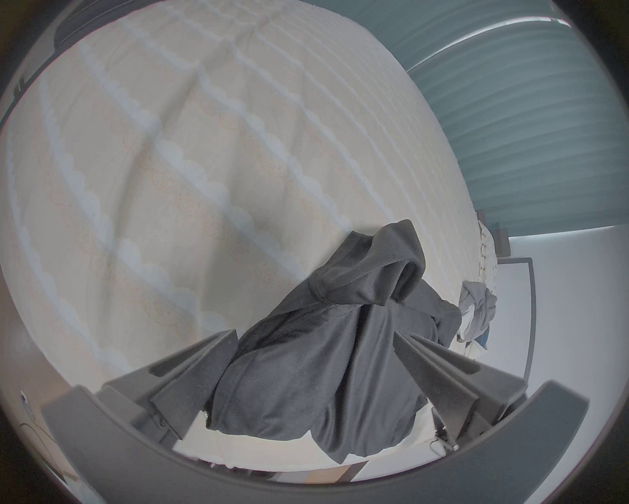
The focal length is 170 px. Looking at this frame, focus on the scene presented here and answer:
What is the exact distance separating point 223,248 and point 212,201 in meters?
0.038

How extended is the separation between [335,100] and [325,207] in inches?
7.19

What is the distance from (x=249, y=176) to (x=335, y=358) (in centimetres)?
19.4

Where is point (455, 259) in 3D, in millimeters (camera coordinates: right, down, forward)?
(457, 25, 452)

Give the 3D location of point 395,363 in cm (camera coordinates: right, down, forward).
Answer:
(13.0, 17.7, 22.5)

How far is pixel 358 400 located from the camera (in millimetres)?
178

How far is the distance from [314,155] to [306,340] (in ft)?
0.621

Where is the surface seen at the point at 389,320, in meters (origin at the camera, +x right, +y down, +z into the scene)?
(0.100, 0.090, 0.205)

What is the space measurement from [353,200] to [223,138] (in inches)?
6.11

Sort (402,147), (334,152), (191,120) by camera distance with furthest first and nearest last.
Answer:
1. (402,147)
2. (334,152)
3. (191,120)

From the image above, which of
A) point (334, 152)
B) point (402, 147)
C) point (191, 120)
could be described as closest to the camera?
point (191, 120)

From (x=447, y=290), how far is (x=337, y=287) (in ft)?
1.472

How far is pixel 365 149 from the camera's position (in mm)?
225

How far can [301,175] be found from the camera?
162 millimetres

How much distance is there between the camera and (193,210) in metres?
0.108

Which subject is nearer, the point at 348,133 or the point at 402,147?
the point at 348,133

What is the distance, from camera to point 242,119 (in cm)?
12.9

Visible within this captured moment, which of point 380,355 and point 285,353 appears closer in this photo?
point 285,353

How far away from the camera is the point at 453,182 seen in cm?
57.2

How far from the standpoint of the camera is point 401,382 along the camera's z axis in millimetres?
237

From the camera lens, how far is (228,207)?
12.3 centimetres

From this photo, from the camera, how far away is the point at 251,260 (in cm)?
13.1

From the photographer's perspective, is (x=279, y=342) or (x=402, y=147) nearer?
(x=279, y=342)
